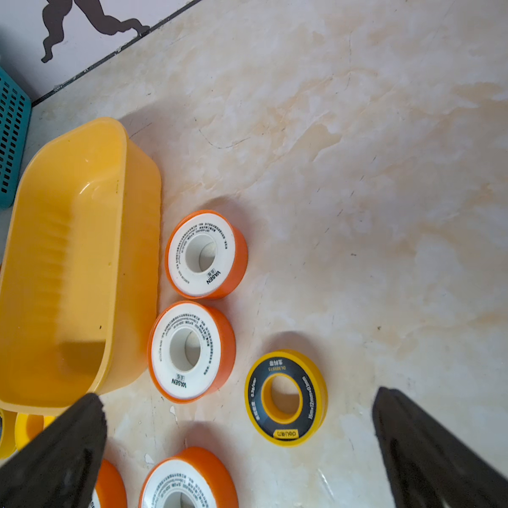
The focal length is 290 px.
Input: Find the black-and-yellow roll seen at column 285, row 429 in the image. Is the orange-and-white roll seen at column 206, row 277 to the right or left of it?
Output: left
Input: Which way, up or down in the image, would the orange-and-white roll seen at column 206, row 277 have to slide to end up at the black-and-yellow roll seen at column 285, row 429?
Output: down
